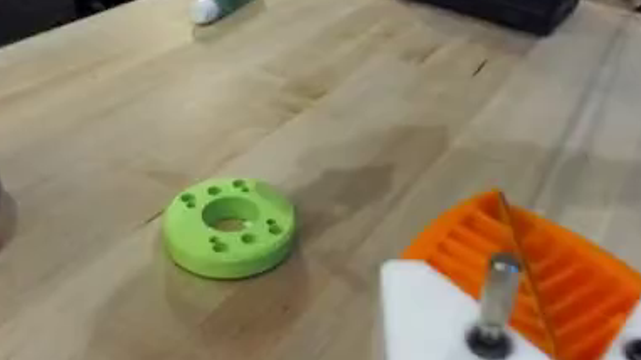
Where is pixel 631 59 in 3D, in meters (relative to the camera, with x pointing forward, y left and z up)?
(0.731, -0.379, 0.147)

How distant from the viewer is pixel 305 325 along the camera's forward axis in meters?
0.367

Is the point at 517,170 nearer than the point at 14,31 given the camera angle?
Yes

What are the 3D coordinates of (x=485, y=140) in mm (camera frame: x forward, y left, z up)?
(556, -152, 36)

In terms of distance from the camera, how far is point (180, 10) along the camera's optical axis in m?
0.769

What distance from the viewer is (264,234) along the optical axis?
0.401 m

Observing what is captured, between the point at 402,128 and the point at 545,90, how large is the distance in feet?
0.635

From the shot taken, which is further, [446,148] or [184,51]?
[184,51]

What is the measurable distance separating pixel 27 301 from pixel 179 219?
10.0cm

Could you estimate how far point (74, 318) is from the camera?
1.193 ft

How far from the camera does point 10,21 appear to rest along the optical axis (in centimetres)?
290.1

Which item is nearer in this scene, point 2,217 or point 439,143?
point 2,217

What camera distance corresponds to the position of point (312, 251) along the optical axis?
1.378 ft

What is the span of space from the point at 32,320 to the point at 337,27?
51.1cm

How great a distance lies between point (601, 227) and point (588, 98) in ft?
0.740

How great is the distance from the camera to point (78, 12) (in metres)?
2.870

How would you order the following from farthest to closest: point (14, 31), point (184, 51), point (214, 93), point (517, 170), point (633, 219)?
point (14, 31)
point (184, 51)
point (214, 93)
point (517, 170)
point (633, 219)

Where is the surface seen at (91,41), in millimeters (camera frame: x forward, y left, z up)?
(678, 246, 150)

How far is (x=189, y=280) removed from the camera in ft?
1.291

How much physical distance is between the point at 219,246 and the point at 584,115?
410 millimetres

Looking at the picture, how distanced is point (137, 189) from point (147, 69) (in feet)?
0.666

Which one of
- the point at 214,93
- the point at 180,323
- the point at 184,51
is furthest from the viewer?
the point at 184,51

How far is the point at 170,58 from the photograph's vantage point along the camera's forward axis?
0.655 m
